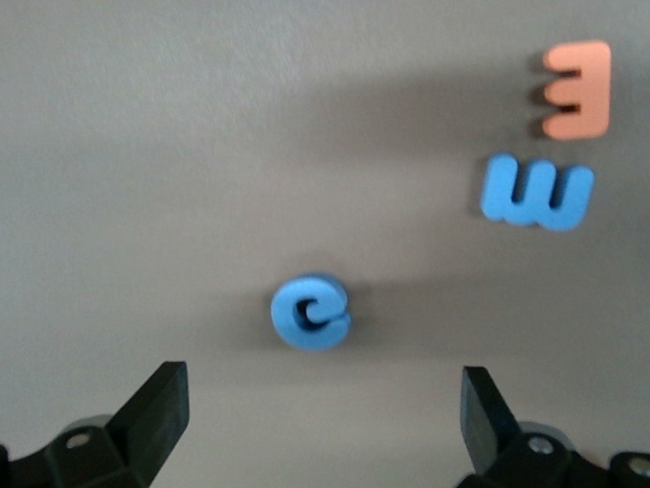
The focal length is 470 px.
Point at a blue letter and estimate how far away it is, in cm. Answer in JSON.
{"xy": [560, 212], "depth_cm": 17.0}
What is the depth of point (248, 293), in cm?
19.8
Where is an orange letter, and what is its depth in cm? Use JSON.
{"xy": [584, 91], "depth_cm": 15.9}
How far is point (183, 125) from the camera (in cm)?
18.2
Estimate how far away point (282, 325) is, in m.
0.193
